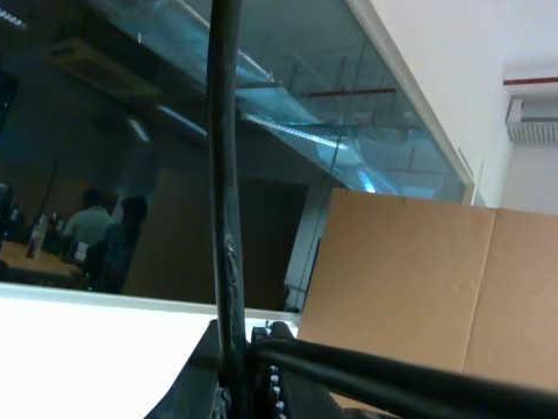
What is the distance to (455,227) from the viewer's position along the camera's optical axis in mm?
915

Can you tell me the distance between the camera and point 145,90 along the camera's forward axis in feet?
2.14

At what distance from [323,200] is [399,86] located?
2.088 ft

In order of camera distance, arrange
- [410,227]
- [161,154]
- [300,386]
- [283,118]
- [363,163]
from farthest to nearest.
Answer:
[363,163], [283,118], [410,227], [161,154], [300,386]

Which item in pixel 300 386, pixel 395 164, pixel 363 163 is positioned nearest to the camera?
pixel 300 386

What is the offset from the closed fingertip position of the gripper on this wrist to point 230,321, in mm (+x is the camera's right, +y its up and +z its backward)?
(-1, 12, 23)

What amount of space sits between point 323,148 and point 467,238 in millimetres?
653

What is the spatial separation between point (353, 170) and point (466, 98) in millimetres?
908

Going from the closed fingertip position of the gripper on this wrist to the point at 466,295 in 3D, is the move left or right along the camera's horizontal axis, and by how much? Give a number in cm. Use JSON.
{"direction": "right", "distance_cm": 42.9}

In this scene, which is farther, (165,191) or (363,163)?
(363,163)

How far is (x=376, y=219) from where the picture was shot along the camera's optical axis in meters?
1.02

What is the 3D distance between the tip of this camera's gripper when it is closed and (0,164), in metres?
0.55

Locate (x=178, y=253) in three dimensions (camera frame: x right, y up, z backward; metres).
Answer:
(-0.206, -0.089, -0.759)

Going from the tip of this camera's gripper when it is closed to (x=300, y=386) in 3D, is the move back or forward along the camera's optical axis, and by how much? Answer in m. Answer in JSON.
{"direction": "back", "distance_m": 0.032}

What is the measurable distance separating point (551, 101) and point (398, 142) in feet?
6.77

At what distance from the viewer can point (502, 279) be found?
849 millimetres

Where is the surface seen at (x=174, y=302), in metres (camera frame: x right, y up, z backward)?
(-0.212, -0.188, -0.753)

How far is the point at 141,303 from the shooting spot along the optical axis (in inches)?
26.85

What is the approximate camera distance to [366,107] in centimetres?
153.4

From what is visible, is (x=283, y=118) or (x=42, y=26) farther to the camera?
(x=283, y=118)

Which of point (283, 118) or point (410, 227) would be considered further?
point (283, 118)

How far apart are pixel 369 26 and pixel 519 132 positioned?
8.876 ft

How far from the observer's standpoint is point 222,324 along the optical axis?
0.237ft

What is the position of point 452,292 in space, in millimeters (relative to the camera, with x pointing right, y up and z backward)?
(397, -191, -896)

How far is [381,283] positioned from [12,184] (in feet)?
2.71

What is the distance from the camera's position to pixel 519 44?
8.758 ft

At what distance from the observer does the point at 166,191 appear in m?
0.72
